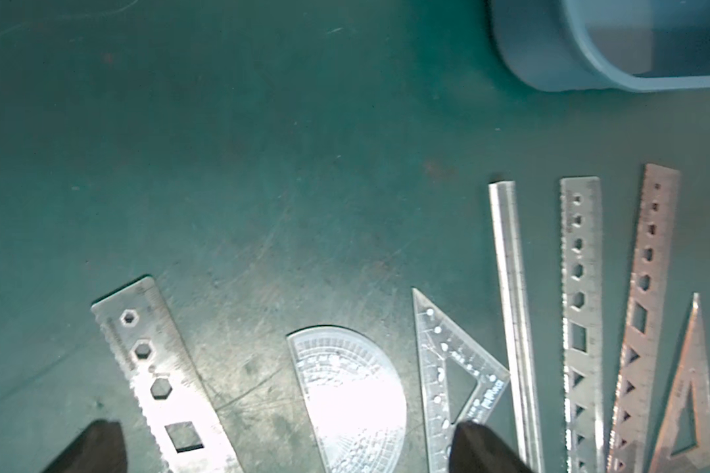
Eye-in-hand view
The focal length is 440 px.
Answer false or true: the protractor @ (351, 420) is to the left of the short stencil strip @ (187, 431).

false

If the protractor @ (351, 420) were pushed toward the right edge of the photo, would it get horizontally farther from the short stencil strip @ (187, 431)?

yes

